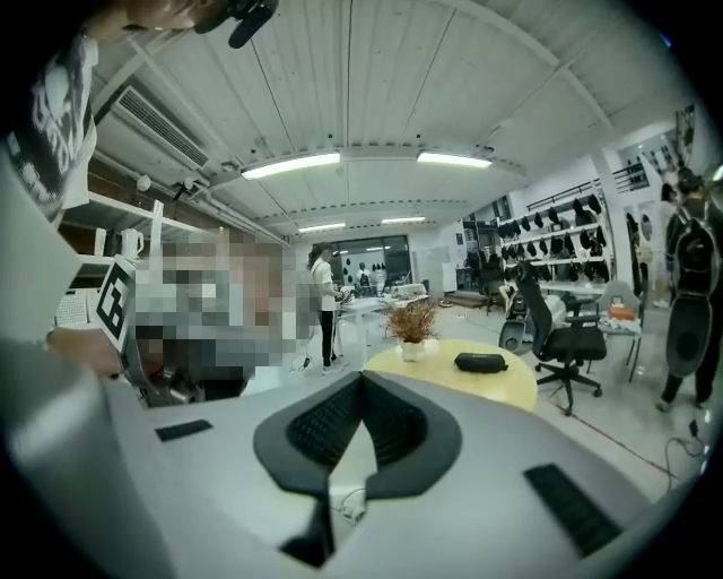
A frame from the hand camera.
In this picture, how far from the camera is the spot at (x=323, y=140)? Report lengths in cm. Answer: ~175.3 centimeters
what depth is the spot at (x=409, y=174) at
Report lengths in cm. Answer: ~272.0 centimeters
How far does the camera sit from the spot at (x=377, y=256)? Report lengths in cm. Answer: ~491.2 centimeters
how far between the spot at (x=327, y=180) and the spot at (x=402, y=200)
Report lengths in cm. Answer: ~197.9 centimeters
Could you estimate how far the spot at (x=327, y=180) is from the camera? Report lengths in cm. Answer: ~269.4 centimeters
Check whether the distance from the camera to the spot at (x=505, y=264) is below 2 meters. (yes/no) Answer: No
